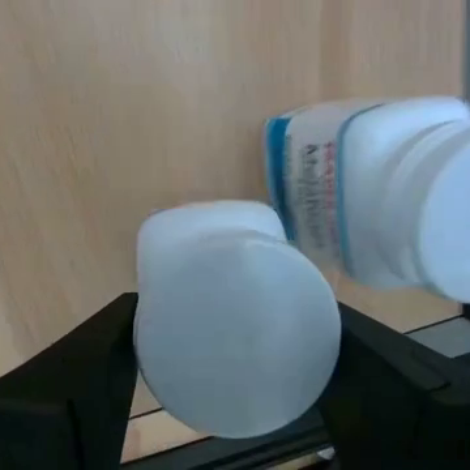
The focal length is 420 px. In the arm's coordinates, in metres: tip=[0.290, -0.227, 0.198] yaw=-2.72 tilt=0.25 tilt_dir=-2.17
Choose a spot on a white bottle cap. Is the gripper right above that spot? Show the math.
White bottle cap: at (238, 320)
Spot straight below the gripper: (216, 310)
Error right in the image ≈ -0.006 m (measured parallel to the ground, though from here the point appears right of the landing spot)
Error up in the image ≈ 0.013 m (measured parallel to the ground, though from here the point appears below the landing spot)
Image right, in the arm's axes = (cos(yaw), sin(yaw)) = (cos(-2.72), sin(-2.72)) = (-0.912, -0.409)
Image up, in the arm's axes = (-sin(yaw), cos(yaw)) = (0.409, -0.912)
Move = error right × image right + error up × image up = -0.006 × (-0.912, -0.409) + 0.013 × (0.409, -0.912) = (0.011, -0.009) m
New position = tip + move = (0.290, -0.227) + (0.011, -0.009) = (0.301, -0.236) m
Length of the move = √(0.011² + (-0.009)²) = 0.014 m
Lined up (within 0.02 m)? 0.014 < 0.02, so yes
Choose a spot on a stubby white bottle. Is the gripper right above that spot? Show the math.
Stubby white bottle: at (423, 191)
Spot straight below the gripper: (216, 310)
Error right in the image ≈ 0.036 m
Error up in the image ≈ 0.033 m
Image right, in the arm's axes = (cos(yaw), sin(yaw)) = (cos(-2.72), sin(-2.72)) = (-0.912, -0.409)
Image up, in the arm's axes = (-sin(yaw), cos(yaw)) = (0.409, -0.912)
Move = error right × image right + error up × image up = 0.036 × (-0.912, -0.409) + 0.033 × (0.409, -0.912) = (-0.019, -0.045) m
New position = tip + move = (0.290, -0.227) + (-0.019, -0.045) = (0.271, -0.272) m
Length of the move = √((-0.019)² + (-0.045)²) = 0.049 m
Lined up (within 0.02 m)? 0.049 ≥ 0.02, so no
